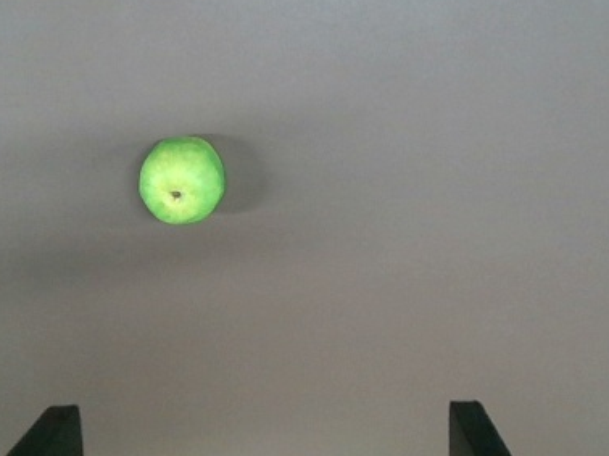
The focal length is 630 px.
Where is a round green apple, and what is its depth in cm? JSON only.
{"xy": [181, 173], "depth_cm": 54.1}
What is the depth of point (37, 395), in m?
0.663
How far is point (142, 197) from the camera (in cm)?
55.8
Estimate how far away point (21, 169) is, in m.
0.601
